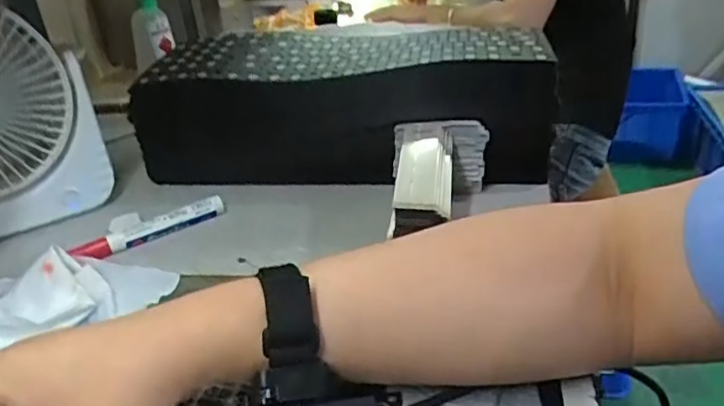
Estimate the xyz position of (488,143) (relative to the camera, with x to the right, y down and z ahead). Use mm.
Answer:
(107, -51, 516)

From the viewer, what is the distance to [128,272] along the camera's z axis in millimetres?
464

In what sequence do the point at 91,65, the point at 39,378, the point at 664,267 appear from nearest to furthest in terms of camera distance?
the point at 39,378 < the point at 664,267 < the point at 91,65

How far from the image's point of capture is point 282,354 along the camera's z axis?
28.6 centimetres

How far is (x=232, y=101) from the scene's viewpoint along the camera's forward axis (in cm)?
55.1

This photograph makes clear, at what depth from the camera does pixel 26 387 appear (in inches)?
10.49

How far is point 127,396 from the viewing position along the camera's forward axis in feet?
0.872

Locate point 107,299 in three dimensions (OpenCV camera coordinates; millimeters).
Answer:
(-181, 68, 432)

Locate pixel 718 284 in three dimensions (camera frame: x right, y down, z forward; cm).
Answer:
(15.5, 3.6, 26.4)

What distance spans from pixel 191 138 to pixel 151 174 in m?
0.059

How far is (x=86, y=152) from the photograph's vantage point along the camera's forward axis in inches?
21.63

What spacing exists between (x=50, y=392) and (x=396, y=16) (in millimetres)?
1004

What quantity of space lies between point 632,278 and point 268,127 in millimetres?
356

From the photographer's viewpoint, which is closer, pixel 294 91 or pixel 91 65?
pixel 294 91

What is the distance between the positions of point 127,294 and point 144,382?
190mm

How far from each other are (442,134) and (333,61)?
13.6 centimetres

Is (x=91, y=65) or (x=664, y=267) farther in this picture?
(x=91, y=65)

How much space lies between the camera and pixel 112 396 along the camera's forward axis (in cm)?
26.5

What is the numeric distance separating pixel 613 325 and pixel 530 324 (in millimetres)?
42

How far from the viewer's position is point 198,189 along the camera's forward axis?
1.956 feet

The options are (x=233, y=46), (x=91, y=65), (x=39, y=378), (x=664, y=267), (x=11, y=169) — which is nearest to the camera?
(x=39, y=378)

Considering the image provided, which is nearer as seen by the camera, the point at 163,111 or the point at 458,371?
the point at 458,371

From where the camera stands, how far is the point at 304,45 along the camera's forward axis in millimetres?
612
